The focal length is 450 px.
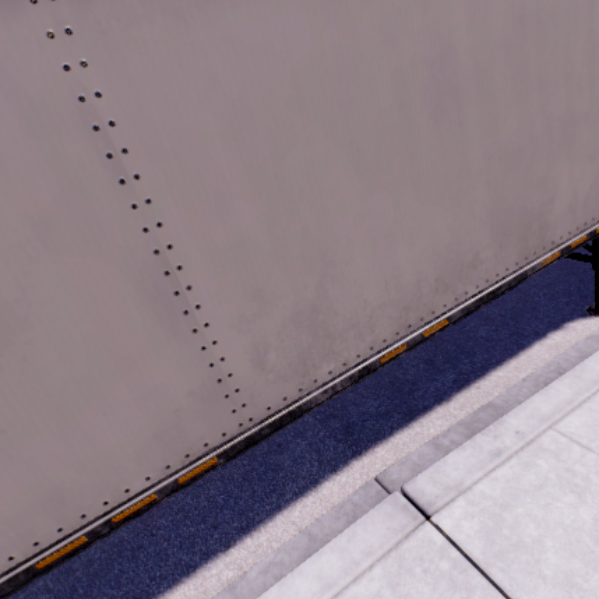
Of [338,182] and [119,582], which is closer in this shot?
[338,182]

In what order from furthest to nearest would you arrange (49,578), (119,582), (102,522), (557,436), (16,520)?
(49,578)
(119,582)
(557,436)
(102,522)
(16,520)

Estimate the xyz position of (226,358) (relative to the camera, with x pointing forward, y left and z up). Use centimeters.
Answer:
(273, 41, -36)

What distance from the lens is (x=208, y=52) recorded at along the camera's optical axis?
2.27 metres

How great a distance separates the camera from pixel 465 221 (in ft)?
10.7

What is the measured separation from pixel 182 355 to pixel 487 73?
8.95 feet

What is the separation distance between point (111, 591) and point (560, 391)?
156 inches

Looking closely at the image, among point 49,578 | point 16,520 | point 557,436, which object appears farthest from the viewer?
point 49,578

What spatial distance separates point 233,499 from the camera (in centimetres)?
397

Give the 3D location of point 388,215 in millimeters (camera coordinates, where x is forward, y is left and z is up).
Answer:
(2954, -611, 552)

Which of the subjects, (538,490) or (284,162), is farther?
(538,490)

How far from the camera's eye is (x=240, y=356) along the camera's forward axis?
9.08 feet

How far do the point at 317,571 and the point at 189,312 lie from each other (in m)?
1.83

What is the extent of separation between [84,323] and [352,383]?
67.5 inches

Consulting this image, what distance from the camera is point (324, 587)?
2.68 m

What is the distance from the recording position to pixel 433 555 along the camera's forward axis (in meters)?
2.62

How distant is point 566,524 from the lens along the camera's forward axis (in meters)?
2.52

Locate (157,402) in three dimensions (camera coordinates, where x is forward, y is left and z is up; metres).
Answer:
(2.62, 0.78, -0.59)

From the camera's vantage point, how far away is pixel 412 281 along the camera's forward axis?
10.5 ft

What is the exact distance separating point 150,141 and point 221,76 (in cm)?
48

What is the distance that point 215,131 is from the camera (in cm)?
238

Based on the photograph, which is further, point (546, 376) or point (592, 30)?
point (546, 376)

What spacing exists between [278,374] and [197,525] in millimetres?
1854
